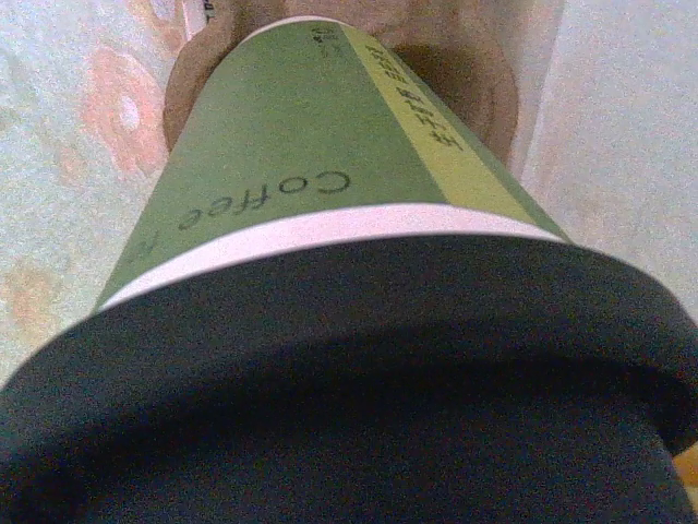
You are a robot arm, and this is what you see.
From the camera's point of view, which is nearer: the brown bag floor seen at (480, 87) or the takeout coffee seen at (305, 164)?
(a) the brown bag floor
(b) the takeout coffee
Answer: b
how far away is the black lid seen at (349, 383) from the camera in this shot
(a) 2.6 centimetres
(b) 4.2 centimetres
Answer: b
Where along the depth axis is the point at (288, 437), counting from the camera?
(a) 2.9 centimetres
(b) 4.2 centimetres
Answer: b
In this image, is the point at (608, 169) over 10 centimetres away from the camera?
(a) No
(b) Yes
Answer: b
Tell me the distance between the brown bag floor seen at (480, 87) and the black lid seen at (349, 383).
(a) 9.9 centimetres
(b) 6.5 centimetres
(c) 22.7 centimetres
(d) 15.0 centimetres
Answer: d
